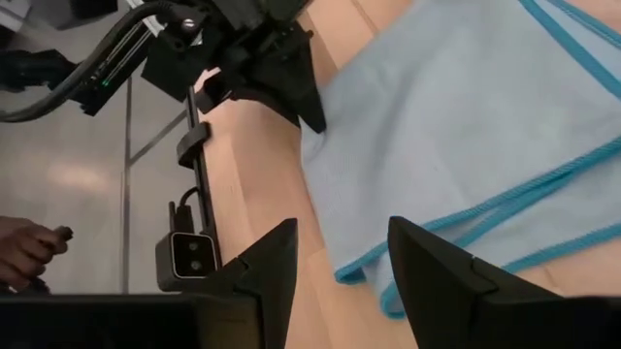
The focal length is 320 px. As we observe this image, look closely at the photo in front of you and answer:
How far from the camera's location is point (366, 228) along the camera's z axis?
23.1cm

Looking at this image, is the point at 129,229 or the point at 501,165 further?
the point at 129,229

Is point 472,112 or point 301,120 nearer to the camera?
point 472,112

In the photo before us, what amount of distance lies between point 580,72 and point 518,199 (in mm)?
84

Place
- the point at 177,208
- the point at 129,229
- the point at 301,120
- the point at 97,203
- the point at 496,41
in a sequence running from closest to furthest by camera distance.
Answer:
the point at 496,41, the point at 301,120, the point at 177,208, the point at 129,229, the point at 97,203

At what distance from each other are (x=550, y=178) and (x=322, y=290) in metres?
0.16

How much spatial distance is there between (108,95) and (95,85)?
0.03 m

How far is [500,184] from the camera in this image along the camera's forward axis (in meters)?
0.19

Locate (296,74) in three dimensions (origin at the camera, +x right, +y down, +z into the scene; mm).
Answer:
(-12, -82, 251)

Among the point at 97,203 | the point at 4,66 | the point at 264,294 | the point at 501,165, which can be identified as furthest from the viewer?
the point at 97,203

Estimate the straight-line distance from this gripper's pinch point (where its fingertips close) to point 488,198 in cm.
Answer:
12.7

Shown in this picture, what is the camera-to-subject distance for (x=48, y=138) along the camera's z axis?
336.6 cm

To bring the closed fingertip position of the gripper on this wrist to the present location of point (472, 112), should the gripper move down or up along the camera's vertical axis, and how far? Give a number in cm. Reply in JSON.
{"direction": "up", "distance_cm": 6.2}

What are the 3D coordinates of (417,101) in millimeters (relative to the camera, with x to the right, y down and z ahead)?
(80, -57, 236)

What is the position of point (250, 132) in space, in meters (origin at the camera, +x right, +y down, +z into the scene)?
(-0.065, -0.048, 0.335)

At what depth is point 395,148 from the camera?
9.26 inches

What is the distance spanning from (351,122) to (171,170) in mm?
1831

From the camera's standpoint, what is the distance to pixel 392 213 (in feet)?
0.73

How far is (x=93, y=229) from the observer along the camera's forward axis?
222.4cm

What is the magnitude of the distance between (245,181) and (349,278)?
14.9 centimetres

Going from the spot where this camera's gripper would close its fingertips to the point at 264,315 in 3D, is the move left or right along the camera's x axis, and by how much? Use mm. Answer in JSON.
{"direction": "left", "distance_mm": 20}

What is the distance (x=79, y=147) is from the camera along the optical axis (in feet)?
9.31

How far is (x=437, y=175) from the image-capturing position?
212 millimetres

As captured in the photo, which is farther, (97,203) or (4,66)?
(97,203)

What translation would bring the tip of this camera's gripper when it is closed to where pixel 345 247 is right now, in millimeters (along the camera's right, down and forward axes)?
(15, 34, 126)

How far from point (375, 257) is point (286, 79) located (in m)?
0.15

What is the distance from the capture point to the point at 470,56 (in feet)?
0.73
